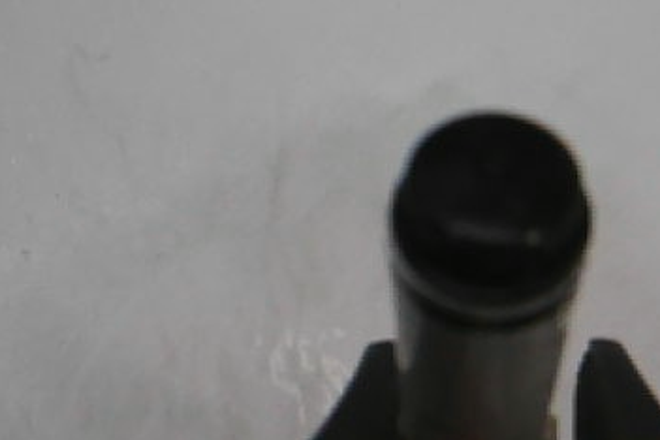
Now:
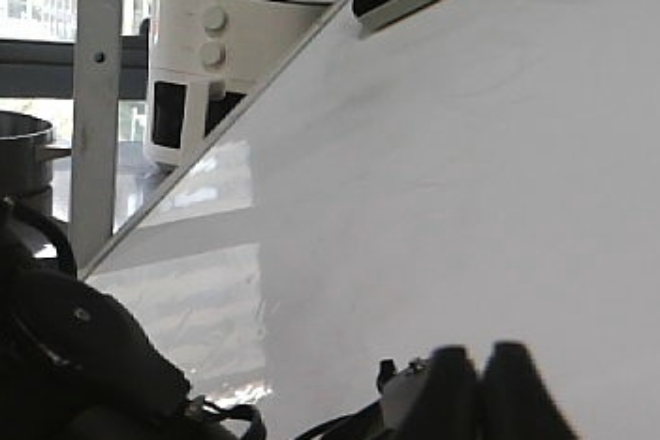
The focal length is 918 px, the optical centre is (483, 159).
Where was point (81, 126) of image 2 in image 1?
out of view
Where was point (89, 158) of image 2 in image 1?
out of view
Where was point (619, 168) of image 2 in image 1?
out of view
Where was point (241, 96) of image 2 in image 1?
out of view
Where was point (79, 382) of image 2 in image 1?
moved
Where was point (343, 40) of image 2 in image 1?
out of view
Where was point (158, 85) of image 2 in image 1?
out of view
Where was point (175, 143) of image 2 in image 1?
out of view
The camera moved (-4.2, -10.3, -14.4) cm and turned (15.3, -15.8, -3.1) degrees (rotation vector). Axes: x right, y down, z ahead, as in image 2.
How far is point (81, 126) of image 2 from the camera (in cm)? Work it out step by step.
Same point in image 1: out of view, so can't triangulate
Depth ≈ 80.6 cm
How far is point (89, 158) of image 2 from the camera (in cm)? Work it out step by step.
Same point in image 1: out of view, so can't triangulate
Depth ≈ 81.5 cm
